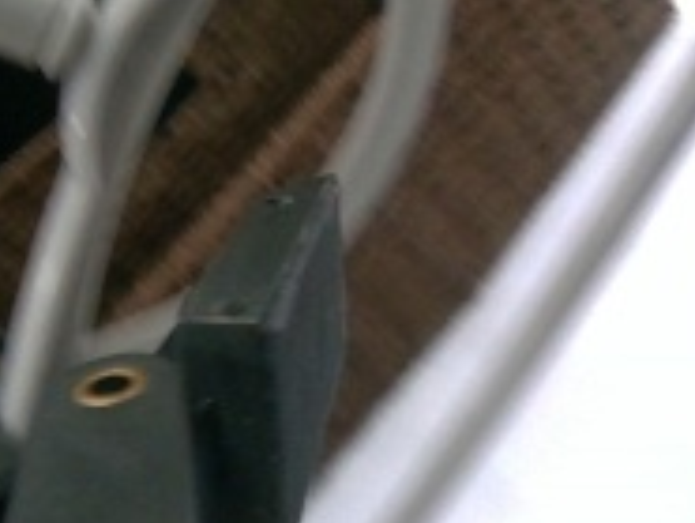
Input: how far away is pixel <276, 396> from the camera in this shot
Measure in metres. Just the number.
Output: 0.075
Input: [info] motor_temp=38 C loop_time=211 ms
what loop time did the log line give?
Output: 211 ms
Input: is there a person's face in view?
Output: no, there's no face in view.
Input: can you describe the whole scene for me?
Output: a dark grey-green gripper part with a brass-ringed hole sticks up from the bottom of the view. behind it are blurry, curved pale grey tubes over a brown, woven-looking surface. a bright white area with a pale strip along its edge fills the lower right.
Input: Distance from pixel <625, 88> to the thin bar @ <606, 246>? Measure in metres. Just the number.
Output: 0.099
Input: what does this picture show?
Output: a close-up of a dark gripper part in front of blurry pale grey tubes and a brown textured surface.
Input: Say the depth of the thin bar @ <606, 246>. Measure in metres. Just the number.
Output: 0.330
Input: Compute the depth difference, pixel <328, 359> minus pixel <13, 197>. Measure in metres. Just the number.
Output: -0.410
